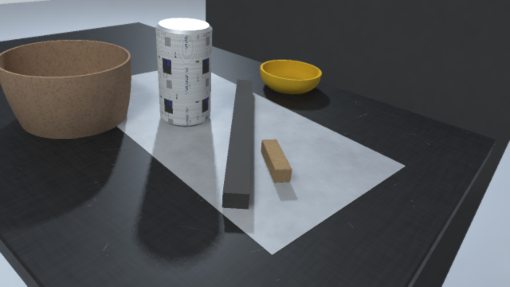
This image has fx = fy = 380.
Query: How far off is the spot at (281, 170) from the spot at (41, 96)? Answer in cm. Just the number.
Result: 26.3
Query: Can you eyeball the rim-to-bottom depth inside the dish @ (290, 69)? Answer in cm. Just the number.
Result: 2.5
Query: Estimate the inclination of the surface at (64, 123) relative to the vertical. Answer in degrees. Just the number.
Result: 11
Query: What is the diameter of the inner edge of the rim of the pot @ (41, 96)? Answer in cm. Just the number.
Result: 14.1
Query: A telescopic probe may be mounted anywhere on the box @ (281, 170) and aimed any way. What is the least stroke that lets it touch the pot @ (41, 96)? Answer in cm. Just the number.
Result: 17.7
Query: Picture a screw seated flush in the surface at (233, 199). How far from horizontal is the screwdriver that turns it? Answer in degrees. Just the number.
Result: 0
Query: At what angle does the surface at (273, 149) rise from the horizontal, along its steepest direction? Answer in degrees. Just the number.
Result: 0
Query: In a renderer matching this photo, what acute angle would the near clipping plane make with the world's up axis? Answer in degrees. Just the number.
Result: 29
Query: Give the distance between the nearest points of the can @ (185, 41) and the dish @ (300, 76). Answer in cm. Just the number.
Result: 12.5
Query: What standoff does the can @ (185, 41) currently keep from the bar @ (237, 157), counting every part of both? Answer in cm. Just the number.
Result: 3.0
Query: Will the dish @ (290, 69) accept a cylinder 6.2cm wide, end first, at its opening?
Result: yes
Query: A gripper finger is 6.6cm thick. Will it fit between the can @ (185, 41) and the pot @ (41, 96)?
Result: no
